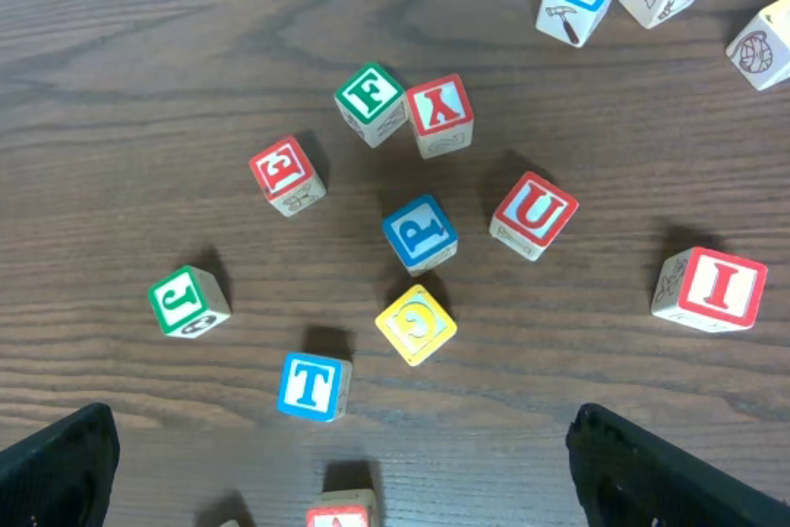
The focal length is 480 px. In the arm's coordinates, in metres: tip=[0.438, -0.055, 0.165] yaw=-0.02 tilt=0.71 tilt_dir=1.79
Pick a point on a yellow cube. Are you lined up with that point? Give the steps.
Yellow cube: pixel (417, 327)
Spot straight below the gripper: (397, 398)
Offset right in the picture ≈ 0.012 m
Offset up in the picture ≈ 0.035 m
Picture right, in the arm's axes = (cos(yaw), sin(yaw)) = (cos(-0.02), sin(-0.02)) = (1.000, -0.020)
Picture up, in the arm's axes = (-sin(yaw), cos(yaw)) = (0.020, 1.000)
Move = offset right × picture right + offset up × picture up = 0.012 × (1.000, -0.020) + 0.035 × (0.020, 1.000) = (0.013, 0.035) m
Goal = tip + move = (0.438, -0.055) + (0.013, 0.035) = (0.451, -0.020) m
Length of the move = √(0.013² + 0.035²) = 0.037 m
Lined up (within 0.02 m)? 0.037 ≥ 0.02, so no
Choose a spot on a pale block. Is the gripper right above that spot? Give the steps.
Pale block: pixel (186, 297)
Spot straight below the gripper: (397, 398)
Offset right in the picture ≈ -0.113 m
Offset up in the picture ≈ 0.052 m
Picture right, in the arm's axes = (cos(yaw), sin(yaw)) = (cos(-0.02), sin(-0.02)) = (1.000, -0.020)
Picture up, in the arm's axes = (-sin(yaw), cos(yaw)) = (0.020, 1.000)
Move = offset right × picture right + offset up × picture up = -0.113 × (1.000, -0.020) + 0.052 × (0.020, 1.000) = (-0.112, 0.054) m
Goal = tip + move = (0.438, -0.055) + (-0.112, 0.054) = (0.326, -0.001) m
Length of the move = √((-0.112)² + 0.054²) = 0.124 m
Lined up (within 0.02 m)? 0.124 ≥ 0.02, so no
